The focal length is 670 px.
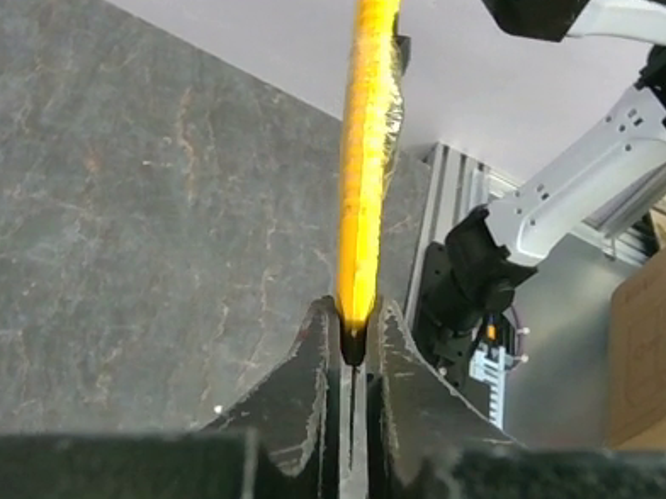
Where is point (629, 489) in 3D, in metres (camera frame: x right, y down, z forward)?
(0.016, 0.013, 0.036)

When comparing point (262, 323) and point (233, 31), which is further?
point (233, 31)

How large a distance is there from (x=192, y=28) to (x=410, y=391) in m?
0.895

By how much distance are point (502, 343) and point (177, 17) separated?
60.2cm

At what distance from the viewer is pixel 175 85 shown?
32.37 inches

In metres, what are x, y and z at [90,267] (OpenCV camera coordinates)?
(-0.223, 0.016, 0.626)

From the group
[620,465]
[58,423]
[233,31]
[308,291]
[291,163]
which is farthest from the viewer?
[233,31]

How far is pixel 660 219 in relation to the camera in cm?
104.9

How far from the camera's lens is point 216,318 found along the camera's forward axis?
0.647m

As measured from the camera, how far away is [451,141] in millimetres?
968

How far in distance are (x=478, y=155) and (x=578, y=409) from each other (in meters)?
0.395

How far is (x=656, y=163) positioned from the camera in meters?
0.555

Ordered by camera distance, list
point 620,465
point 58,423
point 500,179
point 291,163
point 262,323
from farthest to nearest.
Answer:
point 500,179 → point 291,163 → point 262,323 → point 58,423 → point 620,465

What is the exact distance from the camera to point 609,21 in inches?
15.78

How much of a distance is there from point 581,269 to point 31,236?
697mm

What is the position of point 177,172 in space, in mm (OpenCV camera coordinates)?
(-170, -85, 738)

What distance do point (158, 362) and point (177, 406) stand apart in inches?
1.74

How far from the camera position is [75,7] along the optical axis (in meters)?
0.833

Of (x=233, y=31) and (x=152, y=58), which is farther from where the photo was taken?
(x=233, y=31)

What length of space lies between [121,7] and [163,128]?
10.09 inches

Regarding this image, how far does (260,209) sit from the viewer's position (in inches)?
29.65

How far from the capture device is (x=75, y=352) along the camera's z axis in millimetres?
574
